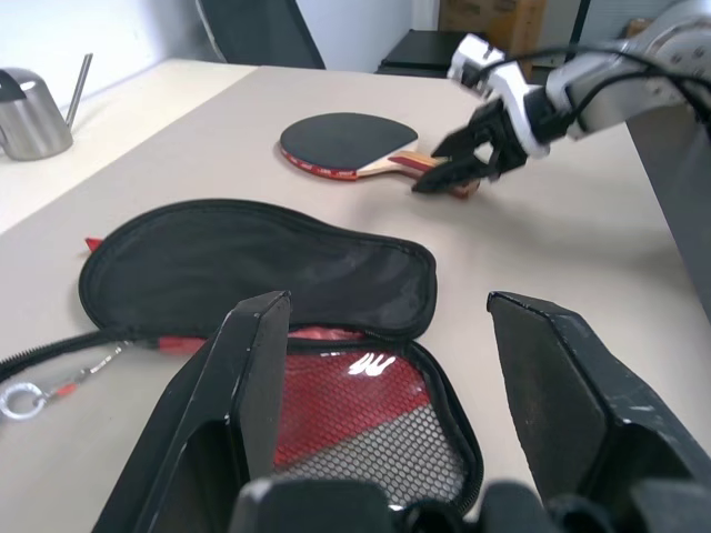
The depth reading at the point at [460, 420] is 24 centimeters.
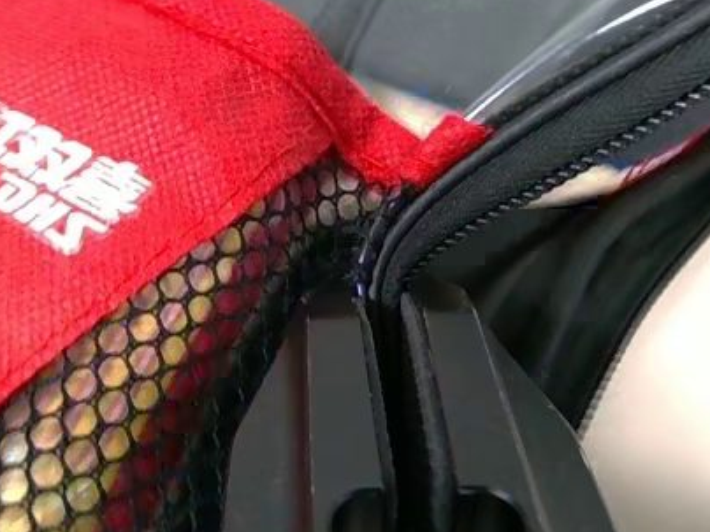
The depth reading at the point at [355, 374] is 7 centimeters.
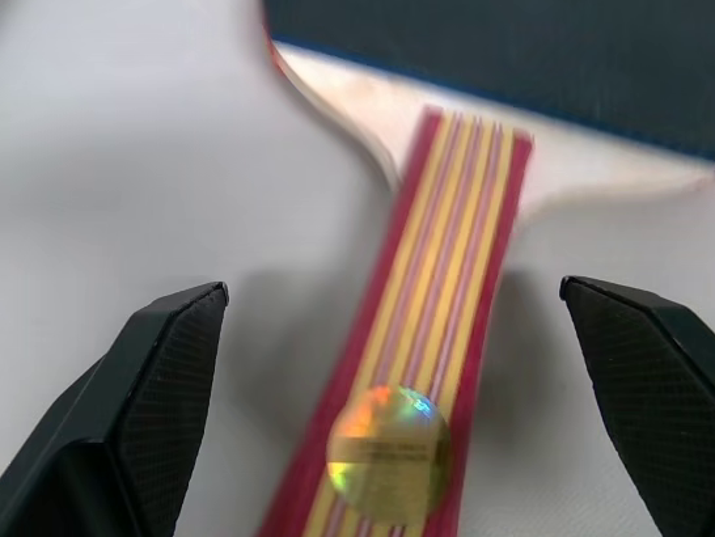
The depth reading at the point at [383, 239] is 12 centimeters.
